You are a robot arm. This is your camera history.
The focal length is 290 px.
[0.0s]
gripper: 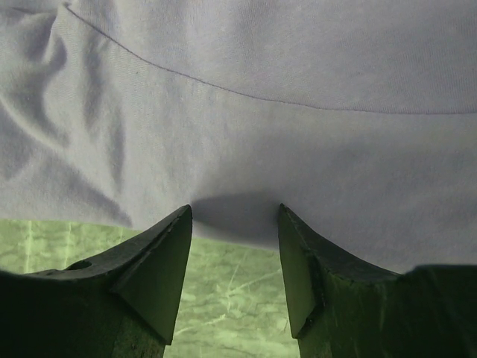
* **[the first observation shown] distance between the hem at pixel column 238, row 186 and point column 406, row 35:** 95 mm
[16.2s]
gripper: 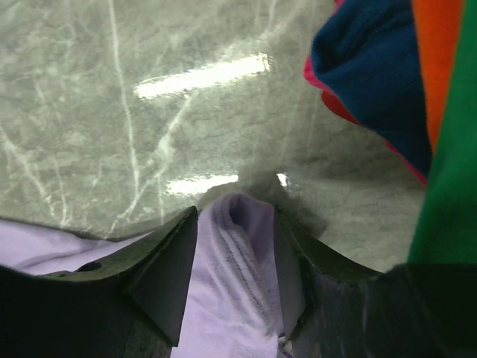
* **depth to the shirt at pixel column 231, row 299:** 189 mm
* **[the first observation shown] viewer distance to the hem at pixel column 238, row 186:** 148 mm
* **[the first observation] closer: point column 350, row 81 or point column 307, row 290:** point column 307, row 290
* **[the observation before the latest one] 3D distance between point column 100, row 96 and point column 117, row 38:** 30 mm
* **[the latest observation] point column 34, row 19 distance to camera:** 189 mm
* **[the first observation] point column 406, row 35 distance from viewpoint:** 110 mm
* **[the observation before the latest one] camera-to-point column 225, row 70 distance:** 129 mm
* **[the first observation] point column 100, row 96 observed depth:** 146 mm
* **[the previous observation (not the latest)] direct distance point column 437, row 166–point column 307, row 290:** 87 mm
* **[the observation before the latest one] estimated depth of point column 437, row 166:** 124 mm
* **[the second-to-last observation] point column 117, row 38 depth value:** 134 mm
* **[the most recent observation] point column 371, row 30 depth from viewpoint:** 87 mm
